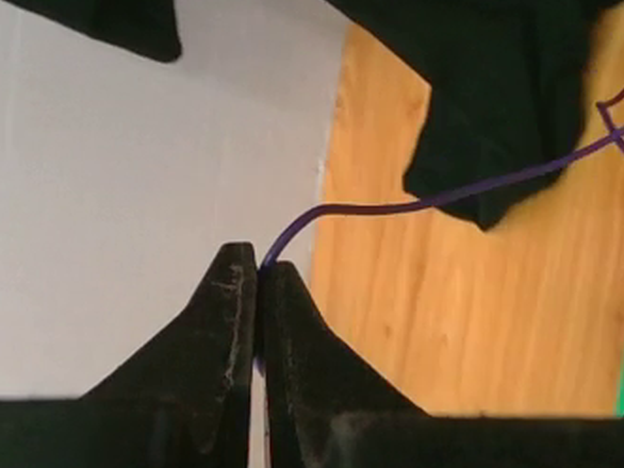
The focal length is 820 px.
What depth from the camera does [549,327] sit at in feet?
1.454

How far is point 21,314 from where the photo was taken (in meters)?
0.512

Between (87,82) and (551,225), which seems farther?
(87,82)

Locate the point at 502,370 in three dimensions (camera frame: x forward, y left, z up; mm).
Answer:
(472, -106, -76)

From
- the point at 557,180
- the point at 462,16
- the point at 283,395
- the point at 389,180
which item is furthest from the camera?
the point at 389,180

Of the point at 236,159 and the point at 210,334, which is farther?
the point at 236,159

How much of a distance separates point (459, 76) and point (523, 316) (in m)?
0.143

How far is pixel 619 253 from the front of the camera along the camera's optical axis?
1.338 feet

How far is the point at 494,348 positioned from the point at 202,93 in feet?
0.807

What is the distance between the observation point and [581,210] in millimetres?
426

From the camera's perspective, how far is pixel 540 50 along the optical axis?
388mm

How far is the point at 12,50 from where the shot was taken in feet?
1.520

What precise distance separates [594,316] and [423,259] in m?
0.127

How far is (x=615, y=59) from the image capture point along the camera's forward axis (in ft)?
1.332

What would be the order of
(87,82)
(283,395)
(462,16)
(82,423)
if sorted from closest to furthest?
(82,423)
(283,395)
(462,16)
(87,82)

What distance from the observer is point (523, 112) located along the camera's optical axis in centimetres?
39.3

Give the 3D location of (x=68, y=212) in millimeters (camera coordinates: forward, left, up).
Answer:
(511, 155, 14)

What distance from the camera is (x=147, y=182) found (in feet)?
1.758

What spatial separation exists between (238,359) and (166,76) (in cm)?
45.2

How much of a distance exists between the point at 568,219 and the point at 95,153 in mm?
285

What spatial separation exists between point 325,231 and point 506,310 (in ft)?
0.582

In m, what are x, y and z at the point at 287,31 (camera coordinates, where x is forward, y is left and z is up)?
(0.562, 0.018, 0.142)

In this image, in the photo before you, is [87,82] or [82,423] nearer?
[82,423]
